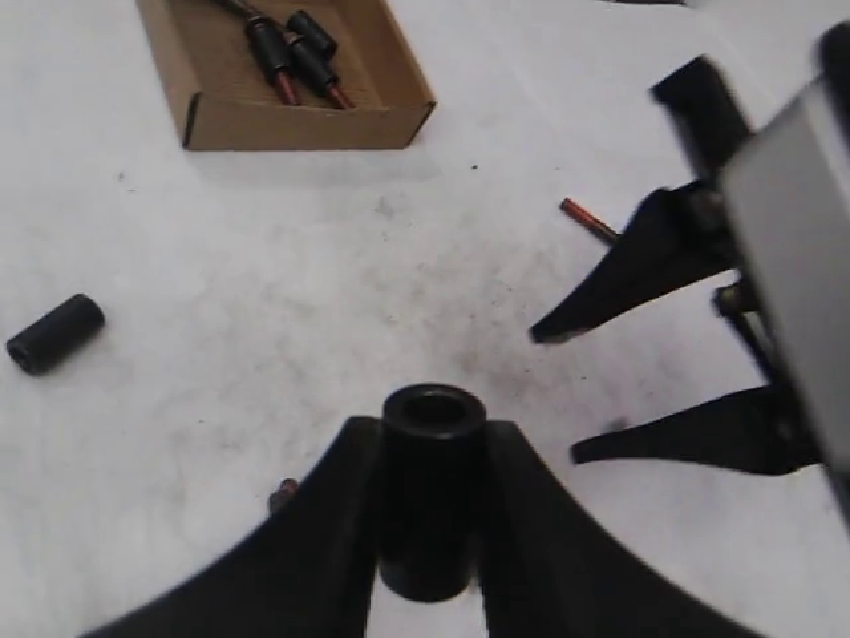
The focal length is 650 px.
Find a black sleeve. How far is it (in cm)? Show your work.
Pixel: (428, 525)
Opposite edges: (430, 603), (437, 385)
Apparent size = √((437 - 430)² + (603 - 385)²) = 218 px
Actual size ≈ 3.7 cm
Depth = focal length × actual size / apparent size = 650 × 3.7 / 218 = 11.0 cm
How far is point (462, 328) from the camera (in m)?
0.376
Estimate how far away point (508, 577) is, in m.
0.086
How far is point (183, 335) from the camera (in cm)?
30.1
